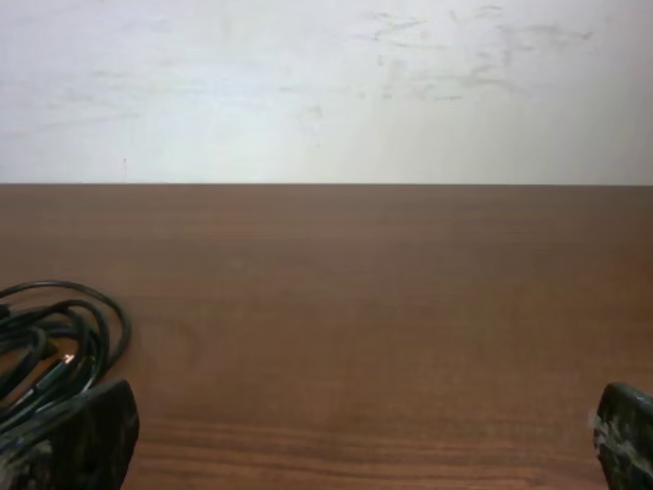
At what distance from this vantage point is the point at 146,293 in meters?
0.44

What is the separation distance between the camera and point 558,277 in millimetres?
421

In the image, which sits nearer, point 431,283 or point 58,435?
point 58,435

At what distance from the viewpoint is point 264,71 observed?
58.0 centimetres

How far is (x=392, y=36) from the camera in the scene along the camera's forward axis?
54.0cm

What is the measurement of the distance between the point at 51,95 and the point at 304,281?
447mm

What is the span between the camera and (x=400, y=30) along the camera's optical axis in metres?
0.54

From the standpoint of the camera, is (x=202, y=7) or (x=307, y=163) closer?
(x=202, y=7)

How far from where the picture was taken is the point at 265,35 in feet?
1.84

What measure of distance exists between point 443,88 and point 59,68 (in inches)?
18.88

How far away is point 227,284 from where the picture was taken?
446mm

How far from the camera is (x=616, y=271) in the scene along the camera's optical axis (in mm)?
422

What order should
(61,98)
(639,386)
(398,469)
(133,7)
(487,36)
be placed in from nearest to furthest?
(398,469) → (639,386) → (487,36) → (133,7) → (61,98)

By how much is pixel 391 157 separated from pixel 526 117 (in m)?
0.18

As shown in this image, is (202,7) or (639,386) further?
(202,7)

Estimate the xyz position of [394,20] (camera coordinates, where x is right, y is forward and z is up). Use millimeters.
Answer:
(79, 531, 258)

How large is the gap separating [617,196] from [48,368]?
623mm

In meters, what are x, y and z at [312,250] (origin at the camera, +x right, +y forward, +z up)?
(-0.014, 0.490, -0.005)

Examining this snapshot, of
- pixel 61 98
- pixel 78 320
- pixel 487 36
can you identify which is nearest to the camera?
pixel 78 320

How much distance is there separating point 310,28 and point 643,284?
44.7 centimetres

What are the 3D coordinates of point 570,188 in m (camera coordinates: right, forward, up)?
(0.320, 0.588, 0.075)

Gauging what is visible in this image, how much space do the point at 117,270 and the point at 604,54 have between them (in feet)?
1.92

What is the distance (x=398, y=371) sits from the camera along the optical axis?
335mm
